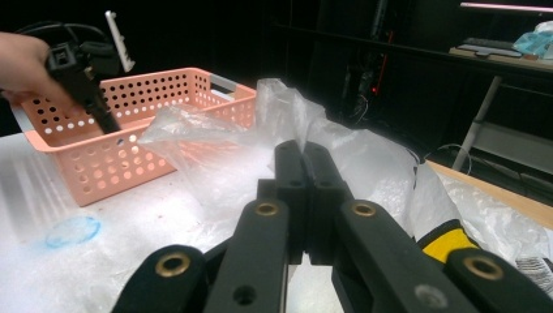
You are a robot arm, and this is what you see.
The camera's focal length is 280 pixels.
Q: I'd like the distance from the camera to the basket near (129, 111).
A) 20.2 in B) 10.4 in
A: A) 20.2 in
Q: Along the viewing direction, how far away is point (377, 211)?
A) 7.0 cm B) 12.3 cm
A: A) 7.0 cm
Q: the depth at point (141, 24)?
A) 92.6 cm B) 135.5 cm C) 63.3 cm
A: A) 92.6 cm
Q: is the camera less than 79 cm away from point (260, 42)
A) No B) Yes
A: A) No
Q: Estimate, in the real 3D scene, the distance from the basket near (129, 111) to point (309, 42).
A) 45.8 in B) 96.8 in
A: A) 45.8 in
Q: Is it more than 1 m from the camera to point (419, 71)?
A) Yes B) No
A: A) Yes
